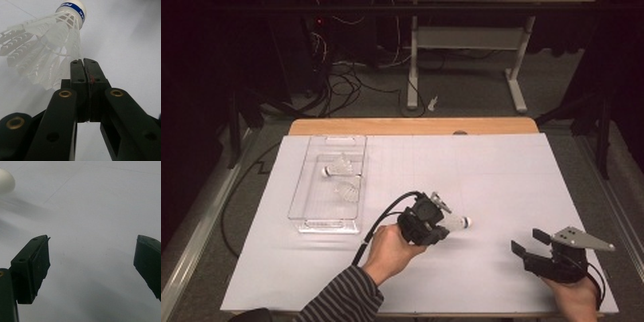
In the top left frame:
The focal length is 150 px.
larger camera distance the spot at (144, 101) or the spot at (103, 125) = The spot at (144, 101)
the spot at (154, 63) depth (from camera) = 200 mm
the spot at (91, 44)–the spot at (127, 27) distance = 61 mm
